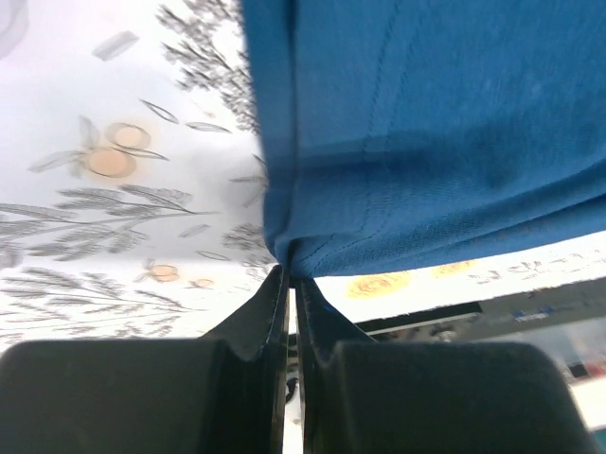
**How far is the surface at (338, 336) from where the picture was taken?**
3.1 inches

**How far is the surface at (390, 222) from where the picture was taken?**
4.9 inches

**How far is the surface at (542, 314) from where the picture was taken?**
12.4 inches

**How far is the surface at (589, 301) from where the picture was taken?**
12.0 inches

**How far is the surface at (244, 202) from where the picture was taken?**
4.7 inches

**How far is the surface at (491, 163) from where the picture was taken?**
4.4 inches

